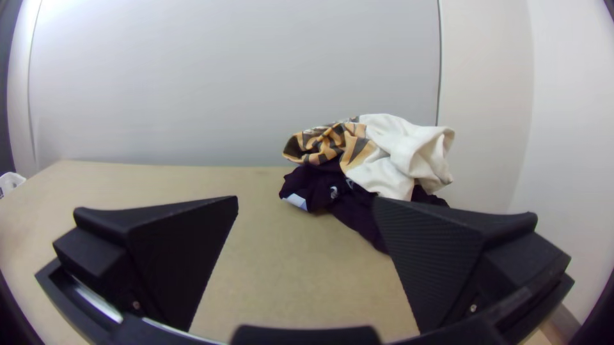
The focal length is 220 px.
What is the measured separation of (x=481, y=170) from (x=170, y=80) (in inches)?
50.85

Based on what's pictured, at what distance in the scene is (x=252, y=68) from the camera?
545 mm

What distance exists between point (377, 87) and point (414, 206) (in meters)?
0.60

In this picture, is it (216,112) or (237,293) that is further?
(216,112)

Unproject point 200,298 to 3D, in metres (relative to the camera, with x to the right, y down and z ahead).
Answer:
(-0.043, 0.061, 0.065)

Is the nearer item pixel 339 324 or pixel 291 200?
pixel 339 324

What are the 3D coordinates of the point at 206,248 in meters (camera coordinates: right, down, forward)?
(-0.040, 0.040, 0.073)

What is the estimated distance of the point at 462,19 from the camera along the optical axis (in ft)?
1.93

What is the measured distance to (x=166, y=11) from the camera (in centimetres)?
44.4

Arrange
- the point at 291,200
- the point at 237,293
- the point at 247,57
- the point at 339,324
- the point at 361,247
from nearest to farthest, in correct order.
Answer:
the point at 339,324
the point at 237,293
the point at 361,247
the point at 291,200
the point at 247,57

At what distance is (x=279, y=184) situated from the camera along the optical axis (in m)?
0.47

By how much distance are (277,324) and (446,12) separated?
95.3 cm

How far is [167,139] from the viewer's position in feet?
1.79

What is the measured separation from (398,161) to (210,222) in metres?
0.22

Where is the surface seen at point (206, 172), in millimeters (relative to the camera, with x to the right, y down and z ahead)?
(-250, 65, 504)

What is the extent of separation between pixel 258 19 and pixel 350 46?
269 mm

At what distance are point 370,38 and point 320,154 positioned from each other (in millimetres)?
438

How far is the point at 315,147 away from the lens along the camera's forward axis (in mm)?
364

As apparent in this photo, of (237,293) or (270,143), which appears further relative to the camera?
(270,143)

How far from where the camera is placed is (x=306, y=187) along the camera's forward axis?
13.94 inches

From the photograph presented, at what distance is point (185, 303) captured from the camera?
0.06 meters

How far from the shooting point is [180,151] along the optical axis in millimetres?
562

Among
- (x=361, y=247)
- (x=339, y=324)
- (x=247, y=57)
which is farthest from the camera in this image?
(x=247, y=57)
